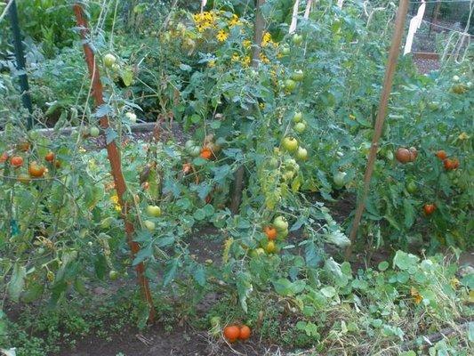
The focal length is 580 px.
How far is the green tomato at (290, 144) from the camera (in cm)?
264.1
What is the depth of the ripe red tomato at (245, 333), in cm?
266.0
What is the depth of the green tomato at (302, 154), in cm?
268.2
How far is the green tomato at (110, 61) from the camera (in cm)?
214.1
